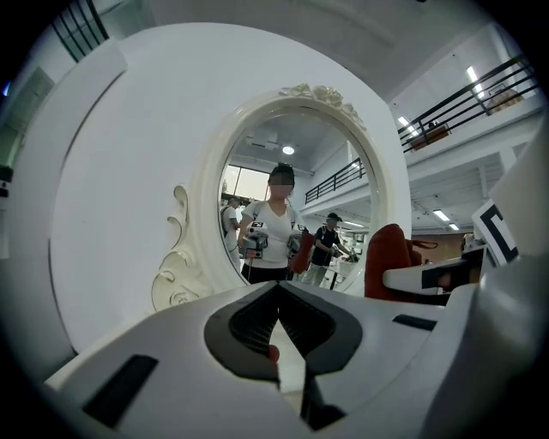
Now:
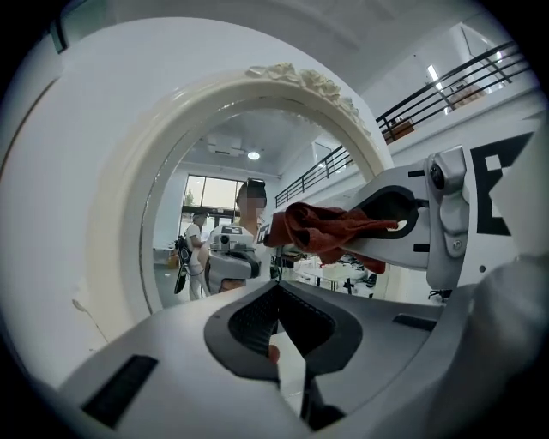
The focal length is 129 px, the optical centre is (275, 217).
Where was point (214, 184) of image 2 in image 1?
[248, 175]
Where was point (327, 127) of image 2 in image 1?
[334, 125]
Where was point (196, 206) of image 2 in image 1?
[229, 193]
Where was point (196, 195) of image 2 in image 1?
[230, 183]
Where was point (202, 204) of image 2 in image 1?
[235, 193]
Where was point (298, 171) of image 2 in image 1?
[331, 170]
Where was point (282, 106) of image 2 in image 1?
[302, 112]
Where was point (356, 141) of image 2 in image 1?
[355, 135]
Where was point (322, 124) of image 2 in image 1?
[331, 123]
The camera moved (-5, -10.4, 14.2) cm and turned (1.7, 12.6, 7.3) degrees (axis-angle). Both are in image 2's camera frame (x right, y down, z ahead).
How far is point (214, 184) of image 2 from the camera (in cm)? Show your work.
Same point in image 1: (248, 175)
Lens distortion: small
With the camera's turn undone = (248, 175) rotated by (-1.7, -12.6, -7.3) degrees = (211, 182)
Parallax in x = 211 - 214 = -3 px, too small to triangulate
Depth: about 600.8 cm
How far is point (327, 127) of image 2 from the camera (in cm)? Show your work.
Same point in image 1: (334, 125)
Lens distortion: too large to triangulate
Depth: about 26.5 cm
